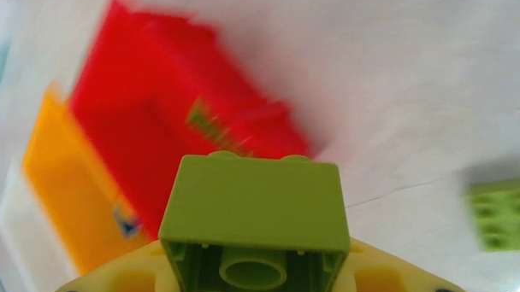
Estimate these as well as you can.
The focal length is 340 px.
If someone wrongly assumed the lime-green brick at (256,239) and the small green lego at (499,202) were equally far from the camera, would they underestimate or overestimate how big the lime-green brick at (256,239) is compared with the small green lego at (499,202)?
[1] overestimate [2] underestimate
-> 1
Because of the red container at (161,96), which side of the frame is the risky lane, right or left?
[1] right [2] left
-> 2
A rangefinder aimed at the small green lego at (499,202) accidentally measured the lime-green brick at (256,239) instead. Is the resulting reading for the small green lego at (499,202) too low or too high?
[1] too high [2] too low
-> 2
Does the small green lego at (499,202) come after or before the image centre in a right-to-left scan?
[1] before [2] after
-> 1
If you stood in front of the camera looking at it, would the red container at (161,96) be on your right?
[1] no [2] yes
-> 2
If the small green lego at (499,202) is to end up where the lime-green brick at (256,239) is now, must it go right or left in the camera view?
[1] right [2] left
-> 2
